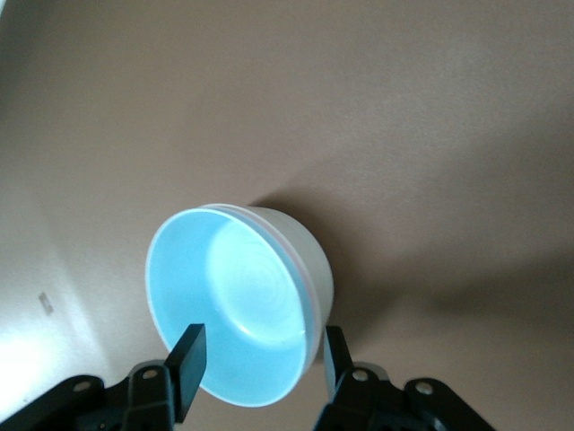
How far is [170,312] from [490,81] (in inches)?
9.30

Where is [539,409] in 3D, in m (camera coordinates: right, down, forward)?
(0.129, 0.099, 0.177)

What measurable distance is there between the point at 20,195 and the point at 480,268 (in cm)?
51.0

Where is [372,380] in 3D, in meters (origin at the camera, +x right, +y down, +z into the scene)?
(0.027, 0.053, 0.112)

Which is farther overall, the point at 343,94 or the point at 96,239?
the point at 96,239

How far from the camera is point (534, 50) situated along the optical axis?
5.88 inches

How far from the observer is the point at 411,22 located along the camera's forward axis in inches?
6.76

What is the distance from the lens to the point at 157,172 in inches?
11.43

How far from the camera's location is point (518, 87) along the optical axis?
0.155 meters

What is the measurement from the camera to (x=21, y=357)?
1.780 ft

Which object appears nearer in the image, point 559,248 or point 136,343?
point 559,248

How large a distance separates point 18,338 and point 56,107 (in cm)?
40.0

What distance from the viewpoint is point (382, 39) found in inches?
7.09

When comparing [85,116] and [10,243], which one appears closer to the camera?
[85,116]

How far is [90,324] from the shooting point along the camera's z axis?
0.406m

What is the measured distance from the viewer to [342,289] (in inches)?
8.76

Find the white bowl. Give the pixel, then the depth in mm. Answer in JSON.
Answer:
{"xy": [313, 248], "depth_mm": 209}

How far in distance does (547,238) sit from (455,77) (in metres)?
0.087
